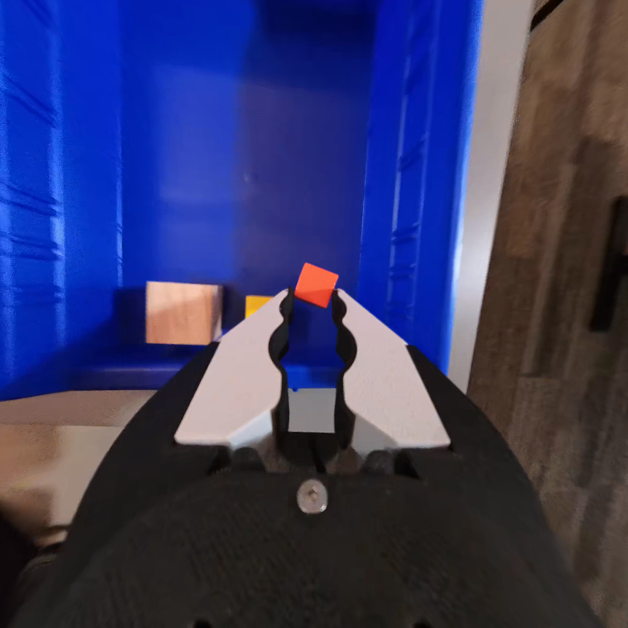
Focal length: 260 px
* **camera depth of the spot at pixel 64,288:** 5.8 inches
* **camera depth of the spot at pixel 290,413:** 9.0 inches
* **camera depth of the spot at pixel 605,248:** 43.9 inches
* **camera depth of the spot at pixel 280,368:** 3.3 inches
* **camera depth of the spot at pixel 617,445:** 49.0 inches
